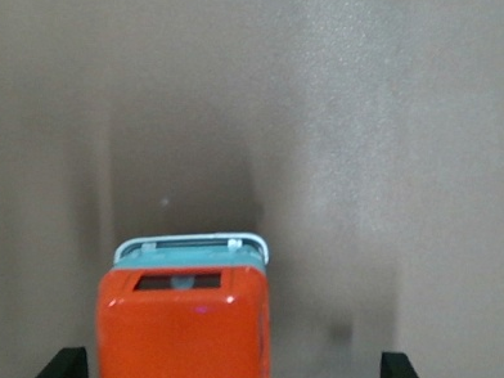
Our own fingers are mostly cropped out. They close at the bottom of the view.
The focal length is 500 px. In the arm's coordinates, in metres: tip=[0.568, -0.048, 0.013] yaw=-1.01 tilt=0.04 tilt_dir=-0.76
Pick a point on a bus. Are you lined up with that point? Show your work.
Bus: at (184, 355)
Where the gripper would land: (239, 364)
Offset right in the image ~ -0.013 m
Offset up in the image ~ 0.021 m
Image right, in the arm's axes = (cos(yaw), sin(yaw)) = (cos(-1.01), sin(-1.01)) = (0.532, -0.847)
Image up, in the arm's axes = (-sin(yaw), cos(yaw)) = (0.847, 0.532)
Move = offset right * image right + offset up * image up = -0.013 * (0.532, -0.847) + 0.021 * (0.847, 0.532) = (0.011, 0.022) m
Goal = tip + move = (0.568, -0.048) + (0.011, 0.022) = (0.579, -0.026) m
Distance to move = sqrt(0.011**2 + 0.022**2) = 0.025 m
Lined up (within 0.02 m)? 0.025 >= 0.02, so no
